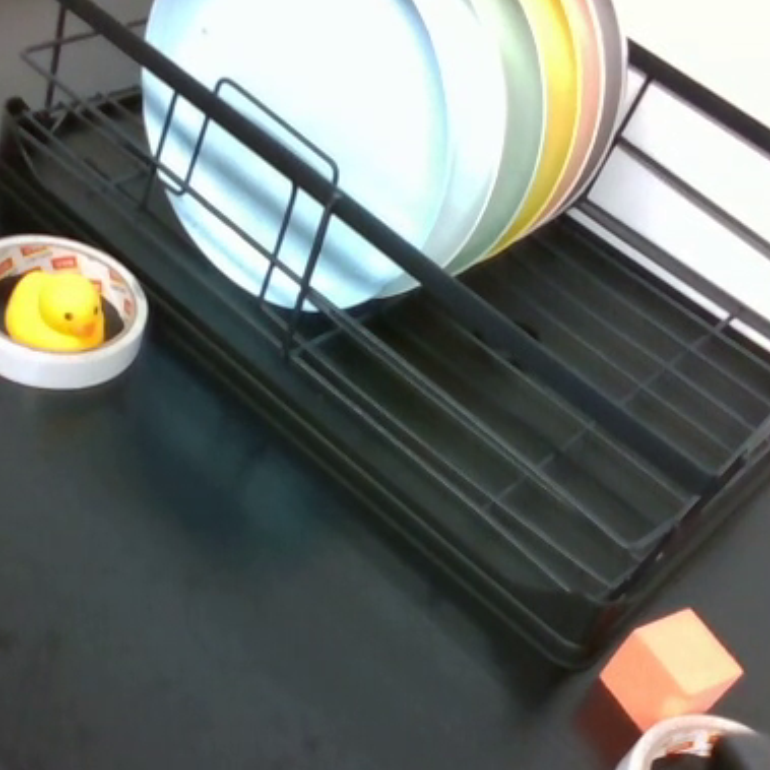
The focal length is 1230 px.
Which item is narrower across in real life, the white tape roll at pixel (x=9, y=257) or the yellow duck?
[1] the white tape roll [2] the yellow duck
[2]

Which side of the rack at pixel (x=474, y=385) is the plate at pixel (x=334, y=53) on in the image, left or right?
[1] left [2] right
[1]

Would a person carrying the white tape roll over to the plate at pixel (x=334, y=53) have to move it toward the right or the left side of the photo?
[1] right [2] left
[1]

